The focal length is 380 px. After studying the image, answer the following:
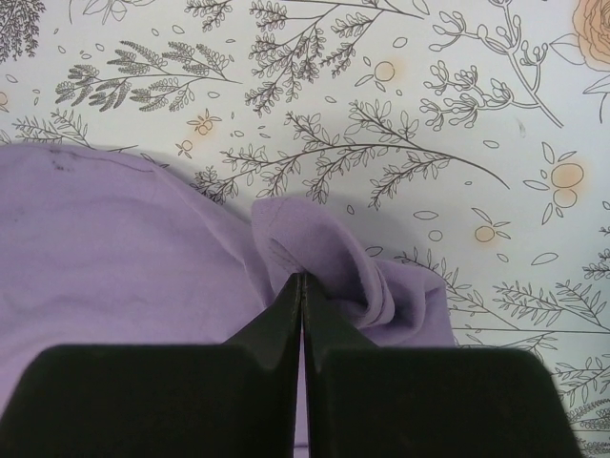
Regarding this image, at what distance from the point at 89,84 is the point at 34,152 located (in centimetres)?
5.4

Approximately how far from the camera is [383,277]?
169 mm

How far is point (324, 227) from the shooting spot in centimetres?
15.8

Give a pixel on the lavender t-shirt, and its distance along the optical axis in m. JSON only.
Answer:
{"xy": [329, 250], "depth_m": 0.159}

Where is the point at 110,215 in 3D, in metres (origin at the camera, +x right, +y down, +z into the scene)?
(-0.113, -0.010, 0.215)

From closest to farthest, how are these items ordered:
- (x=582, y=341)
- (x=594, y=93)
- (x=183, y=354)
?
1. (x=183, y=354)
2. (x=594, y=93)
3. (x=582, y=341)

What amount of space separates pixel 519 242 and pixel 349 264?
84 mm

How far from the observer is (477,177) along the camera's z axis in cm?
17.3

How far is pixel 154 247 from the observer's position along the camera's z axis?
8.39 inches

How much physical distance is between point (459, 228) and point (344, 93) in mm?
85

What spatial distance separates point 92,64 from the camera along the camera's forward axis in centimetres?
20.3

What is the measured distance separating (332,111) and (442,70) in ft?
0.173

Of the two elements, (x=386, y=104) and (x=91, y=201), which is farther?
(x=91, y=201)

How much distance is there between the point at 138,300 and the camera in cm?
22.4

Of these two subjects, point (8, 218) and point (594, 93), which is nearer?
point (594, 93)

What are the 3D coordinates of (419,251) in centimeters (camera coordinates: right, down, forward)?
(5.7, 0.9, 18.6)

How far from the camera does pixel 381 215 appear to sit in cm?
18.6

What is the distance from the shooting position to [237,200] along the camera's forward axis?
0.201 metres
